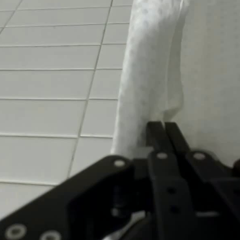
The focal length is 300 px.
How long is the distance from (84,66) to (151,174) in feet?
1.494

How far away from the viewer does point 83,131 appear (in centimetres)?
43.6

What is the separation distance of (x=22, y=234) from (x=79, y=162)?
1.051 feet

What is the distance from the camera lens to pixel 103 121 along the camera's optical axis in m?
0.446

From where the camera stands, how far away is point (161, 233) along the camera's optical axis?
0.250ft

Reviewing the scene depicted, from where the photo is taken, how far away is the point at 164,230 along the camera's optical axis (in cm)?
7.7

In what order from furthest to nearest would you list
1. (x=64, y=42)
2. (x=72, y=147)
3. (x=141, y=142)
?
(x=64, y=42) > (x=72, y=147) > (x=141, y=142)

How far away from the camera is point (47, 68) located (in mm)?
550

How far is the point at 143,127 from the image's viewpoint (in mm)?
168

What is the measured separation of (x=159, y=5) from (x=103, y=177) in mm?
107

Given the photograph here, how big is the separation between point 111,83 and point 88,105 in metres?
0.061

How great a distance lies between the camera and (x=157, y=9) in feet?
0.547

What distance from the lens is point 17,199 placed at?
14.70 inches

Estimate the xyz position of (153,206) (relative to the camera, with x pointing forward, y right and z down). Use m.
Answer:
(0.091, 0.010, 0.026)

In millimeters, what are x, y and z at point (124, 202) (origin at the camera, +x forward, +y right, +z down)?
(122, 2, 34)

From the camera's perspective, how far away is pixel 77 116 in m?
0.459

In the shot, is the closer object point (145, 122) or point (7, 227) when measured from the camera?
point (7, 227)

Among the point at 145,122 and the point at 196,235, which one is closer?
the point at 196,235

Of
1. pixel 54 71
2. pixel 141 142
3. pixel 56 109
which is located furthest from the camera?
pixel 54 71

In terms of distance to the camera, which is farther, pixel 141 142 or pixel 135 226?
pixel 141 142

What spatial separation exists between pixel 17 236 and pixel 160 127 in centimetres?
9.5

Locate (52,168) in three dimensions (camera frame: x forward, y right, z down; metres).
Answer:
(0.399, -0.090, 0.065)

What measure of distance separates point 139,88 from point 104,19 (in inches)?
20.77
